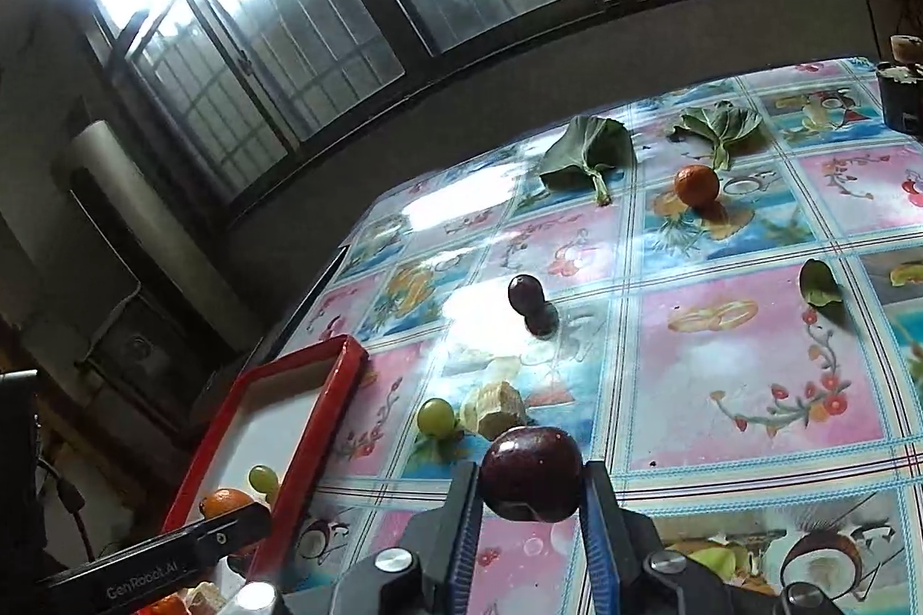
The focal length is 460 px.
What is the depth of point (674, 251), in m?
0.303
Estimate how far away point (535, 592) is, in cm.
18.5
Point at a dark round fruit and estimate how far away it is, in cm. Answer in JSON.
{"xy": [530, 474], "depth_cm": 11.1}
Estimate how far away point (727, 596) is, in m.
0.062
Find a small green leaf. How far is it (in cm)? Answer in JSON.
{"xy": [819, 288], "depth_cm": 21.8}
